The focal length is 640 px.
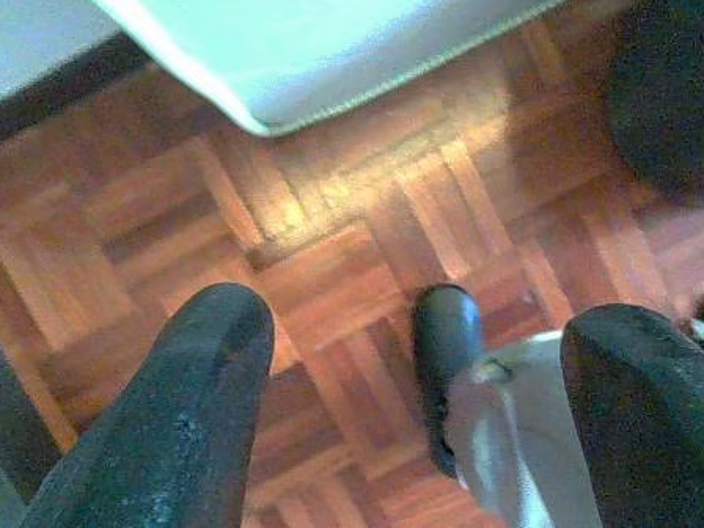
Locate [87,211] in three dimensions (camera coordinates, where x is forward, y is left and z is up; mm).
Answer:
(648, 266, 53)

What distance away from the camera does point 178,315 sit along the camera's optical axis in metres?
0.094

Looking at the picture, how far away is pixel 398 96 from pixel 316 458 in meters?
0.379

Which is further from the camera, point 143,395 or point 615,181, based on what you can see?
point 615,181

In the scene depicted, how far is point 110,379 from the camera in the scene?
662 millimetres

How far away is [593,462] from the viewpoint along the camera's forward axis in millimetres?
93

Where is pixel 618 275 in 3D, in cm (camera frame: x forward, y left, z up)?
(64.9, -27.4, -1.2)

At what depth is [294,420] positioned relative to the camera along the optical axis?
2.162ft

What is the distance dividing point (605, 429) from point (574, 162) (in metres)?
0.599

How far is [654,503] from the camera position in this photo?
7.3cm

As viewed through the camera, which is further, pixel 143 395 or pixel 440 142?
pixel 440 142

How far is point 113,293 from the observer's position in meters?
0.655

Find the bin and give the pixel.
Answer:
(698, 90)

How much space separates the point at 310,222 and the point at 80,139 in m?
0.240

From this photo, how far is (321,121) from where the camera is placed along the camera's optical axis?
64.1cm

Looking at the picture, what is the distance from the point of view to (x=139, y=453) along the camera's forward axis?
2.43 inches

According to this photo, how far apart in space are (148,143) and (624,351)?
0.621m
